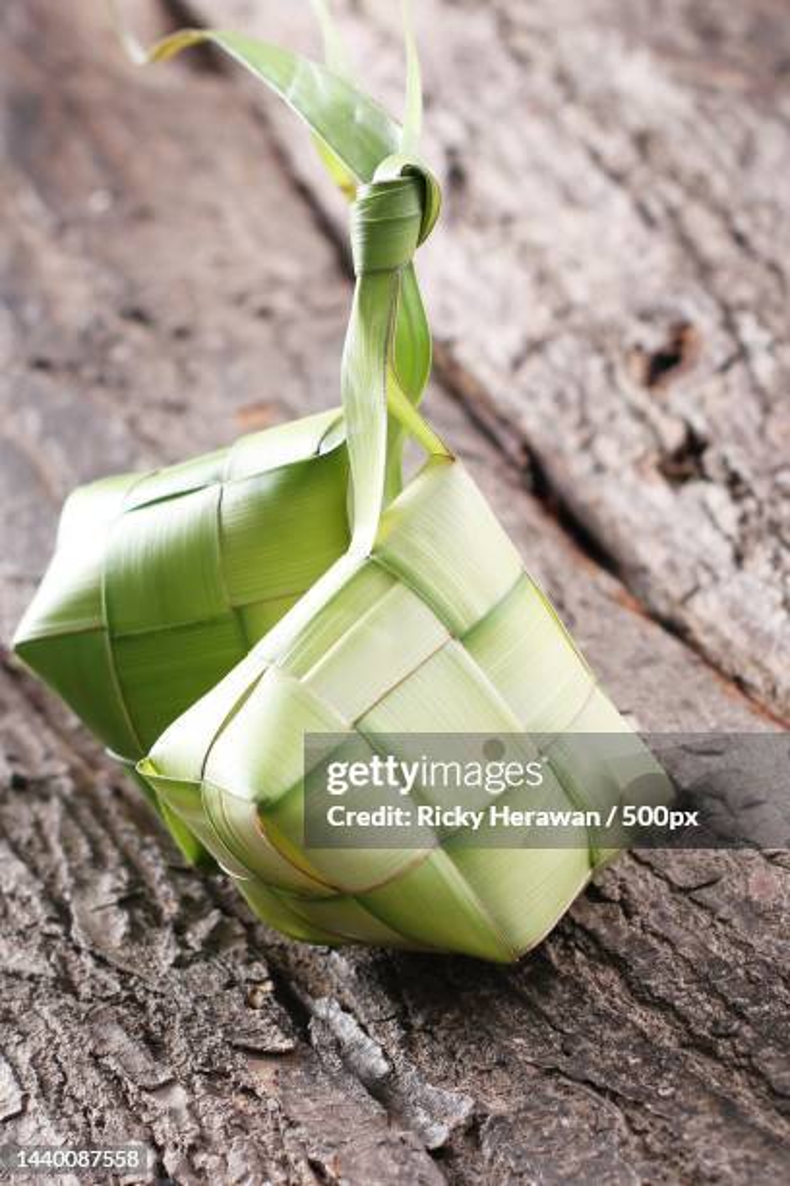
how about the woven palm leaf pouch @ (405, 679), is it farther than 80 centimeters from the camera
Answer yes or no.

No.

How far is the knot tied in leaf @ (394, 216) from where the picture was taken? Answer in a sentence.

Looking through the camera, the knot tied in leaf @ (394, 216) is about 38.6 centimeters away.

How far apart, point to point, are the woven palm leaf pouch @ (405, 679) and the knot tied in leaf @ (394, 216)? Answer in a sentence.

The segment joining the woven palm leaf pouch @ (405, 679) and the knot tied in leaf @ (394, 216) has a length of 7.7 centimeters.

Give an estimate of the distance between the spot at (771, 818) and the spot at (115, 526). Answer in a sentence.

The spot at (771, 818) and the spot at (115, 526) are 13.5 centimeters apart.

